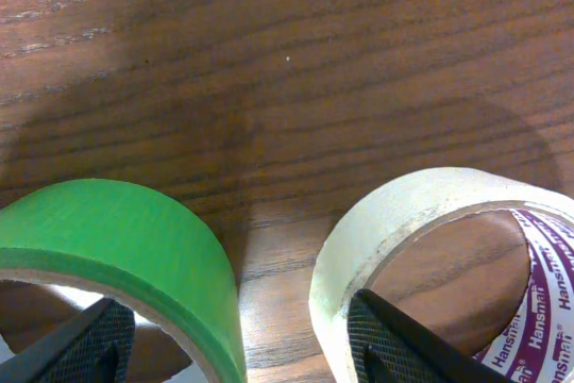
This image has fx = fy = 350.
Question: In this picture, the green tape roll near (99,235) is left of the gripper or right? Reply in plain English.
Answer: I'd say left.

Question: How far would the fingers have to move in a straight line to touch the white tape roll near (429,197), in mm? Reply in plain English.
Answer: About 64 mm.

Question: Check the wrist cam and decide if the hand goes up or down to aim at the green tape roll near (99,235). Reply in plain English.
Answer: Move the hand up.

